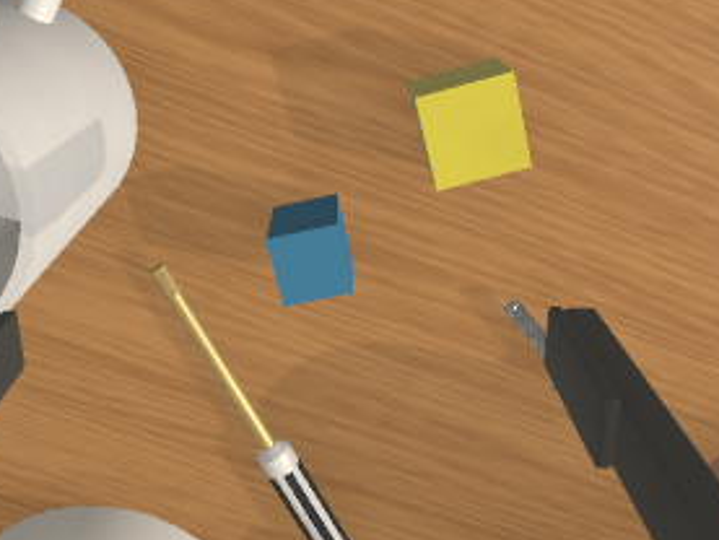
**Question:** What's the depth of the block at (310, 250) in this frame? Answer in a sentence.
**Answer:** The camera is 23.0 cm from the block at (310, 250).

**Question:** How far back is the point at (637, 289) relative to the point at (58, 92), as seen by the camera? Answer in a sentence.
**Answer:** It's 8.1 cm farther away.

**Question:** how far between the screwdriver at (273, 453) and the block at (310, 250)
Tell me briefly.
**Answer:** 8.2 cm or so.

**Question:** From the camera's point of view, is the screwdriver at (273, 453) more than 15 cm away? Return a boolean.
**Answer:** True

**Question:** Tell me if the point at (320, 185) is nearer to the camera than 10 cm. Return a boolean.
**Answer:** False

